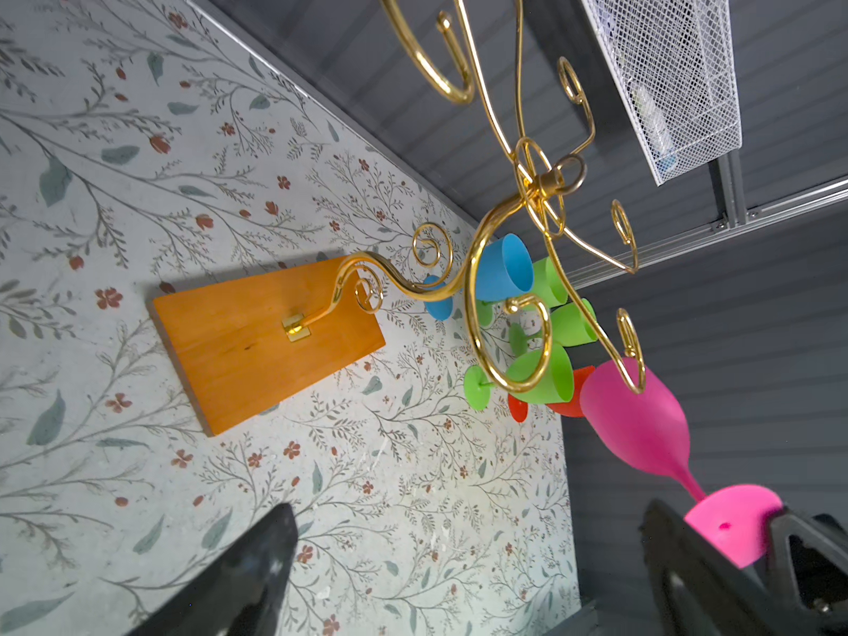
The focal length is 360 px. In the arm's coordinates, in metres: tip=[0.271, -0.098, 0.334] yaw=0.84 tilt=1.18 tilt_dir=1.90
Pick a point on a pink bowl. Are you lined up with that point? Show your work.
Pink bowl: at (638, 419)
Going straight down, the gripper lands at: (151, 513)
Offset right in the image ~ 0.264 m
Offset up in the image ~ 0.070 m
Image right, in the arm's axes = (cos(yaw), sin(yaw)) = (cos(0.84), sin(0.84)) = (0.667, 0.745)
Image up, in the arm's axes = (-sin(yaw), cos(yaw)) = (-0.745, 0.667)
Move = offset right * image right + offset up * image up = 0.264 * (0.667, 0.745) + 0.070 * (-0.745, 0.667) = (0.124, 0.243) m
Target = tip + move = (0.271, -0.098) + (0.124, 0.243) = (0.395, 0.145) m
Length of the move = sqrt(0.124**2 + 0.243**2) = 0.273 m
Lined up (within 0.02 m)? 0.273 >= 0.02, so no
